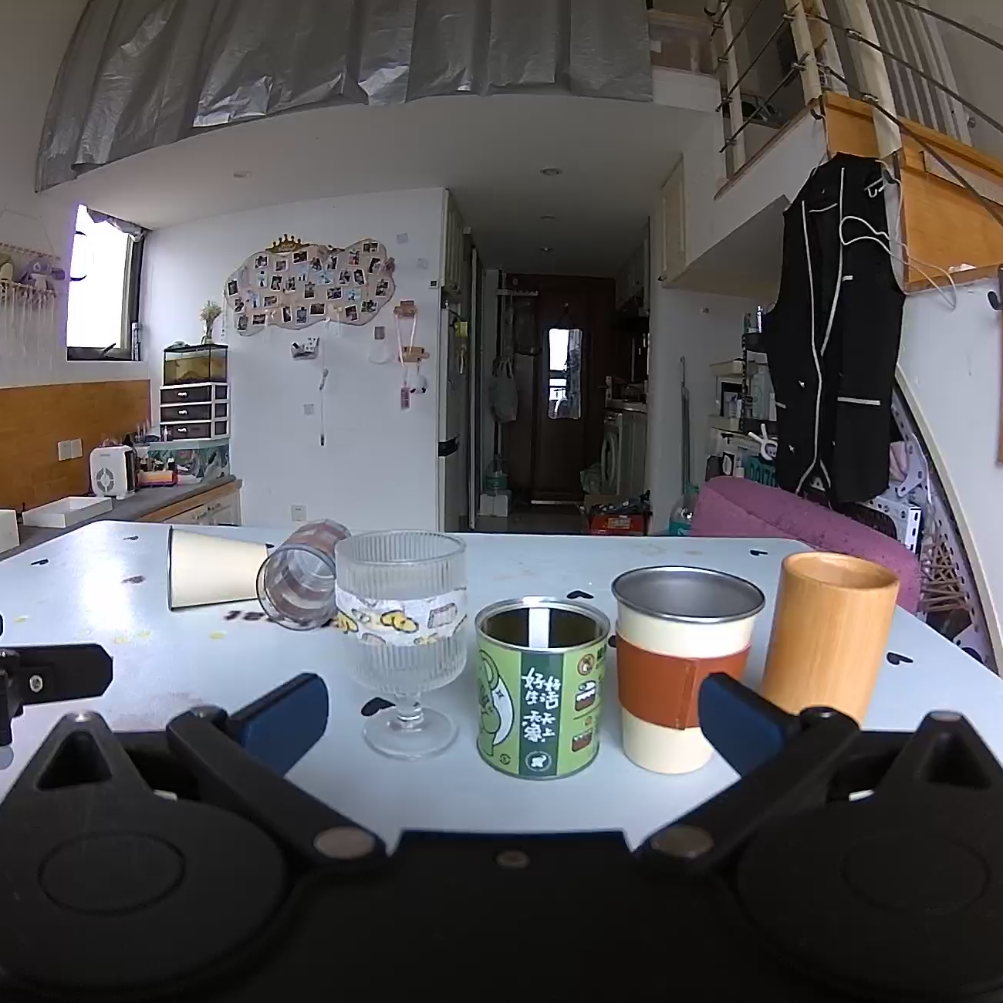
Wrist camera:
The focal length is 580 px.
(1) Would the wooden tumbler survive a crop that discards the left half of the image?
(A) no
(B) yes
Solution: B
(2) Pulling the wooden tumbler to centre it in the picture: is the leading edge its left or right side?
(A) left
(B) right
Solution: A
